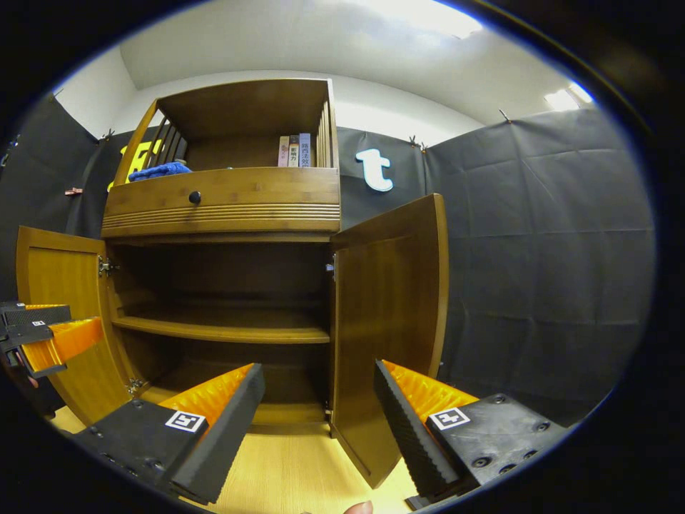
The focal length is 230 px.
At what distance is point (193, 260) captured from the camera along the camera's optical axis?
2.234ft

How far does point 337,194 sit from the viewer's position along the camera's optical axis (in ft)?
1.45

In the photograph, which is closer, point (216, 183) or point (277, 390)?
point (216, 183)

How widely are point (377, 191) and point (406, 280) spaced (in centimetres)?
101.3

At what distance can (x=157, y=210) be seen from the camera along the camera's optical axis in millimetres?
347

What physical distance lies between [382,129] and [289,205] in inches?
47.27

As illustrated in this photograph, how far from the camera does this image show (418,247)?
0.20 meters

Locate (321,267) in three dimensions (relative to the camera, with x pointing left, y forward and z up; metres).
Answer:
(0.074, 0.810, -0.042)

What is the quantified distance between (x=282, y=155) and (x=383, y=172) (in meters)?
0.67

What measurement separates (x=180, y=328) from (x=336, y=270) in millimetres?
376

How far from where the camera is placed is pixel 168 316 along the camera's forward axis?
1.507 ft

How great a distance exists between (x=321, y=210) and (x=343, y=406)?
1.472 feet

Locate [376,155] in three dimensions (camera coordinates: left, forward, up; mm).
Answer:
(-201, 1144, 634)

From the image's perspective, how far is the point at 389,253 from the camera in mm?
244

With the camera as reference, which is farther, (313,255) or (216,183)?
(313,255)

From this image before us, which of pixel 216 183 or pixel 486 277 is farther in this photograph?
pixel 486 277

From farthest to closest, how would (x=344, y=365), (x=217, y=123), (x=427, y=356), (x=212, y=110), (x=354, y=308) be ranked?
(x=217, y=123) → (x=212, y=110) → (x=344, y=365) → (x=354, y=308) → (x=427, y=356)

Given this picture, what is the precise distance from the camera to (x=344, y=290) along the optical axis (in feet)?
1.26

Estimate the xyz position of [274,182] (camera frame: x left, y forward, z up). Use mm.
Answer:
(130, 413, 168)

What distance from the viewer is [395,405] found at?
90 mm

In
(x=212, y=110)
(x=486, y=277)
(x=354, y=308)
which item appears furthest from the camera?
(x=486, y=277)

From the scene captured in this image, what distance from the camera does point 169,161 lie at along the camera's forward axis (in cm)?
57.9

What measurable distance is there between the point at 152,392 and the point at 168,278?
455 mm
